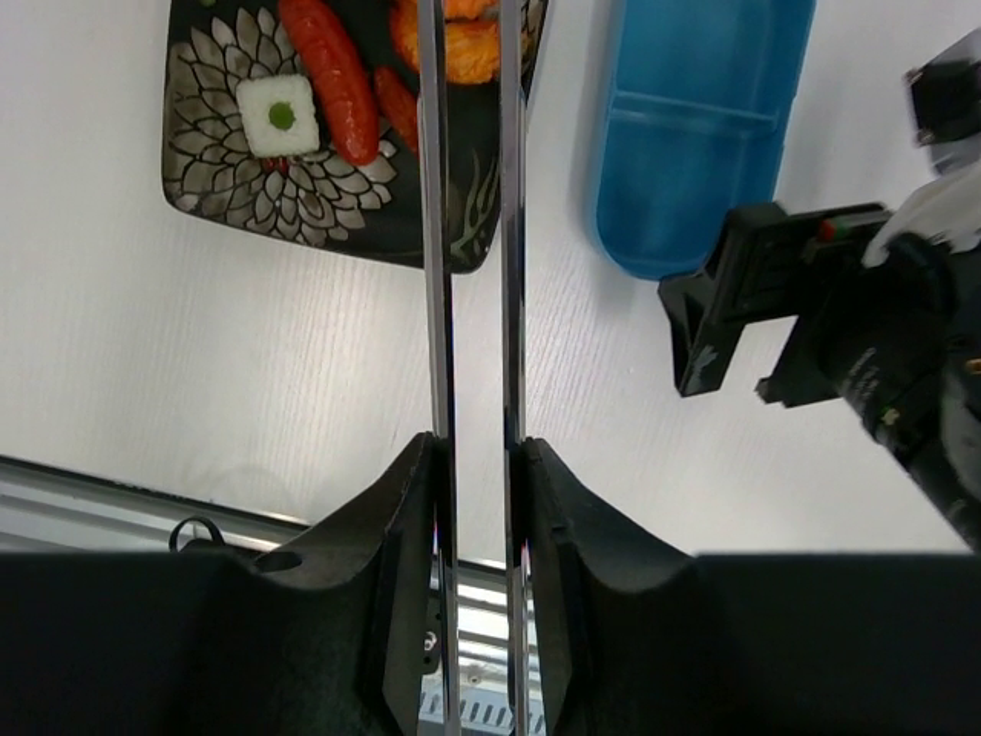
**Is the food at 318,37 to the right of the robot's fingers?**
No.

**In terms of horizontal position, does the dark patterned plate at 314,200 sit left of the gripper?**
Yes.

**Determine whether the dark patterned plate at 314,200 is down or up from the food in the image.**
down

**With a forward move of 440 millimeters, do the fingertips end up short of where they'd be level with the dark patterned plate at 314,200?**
No.

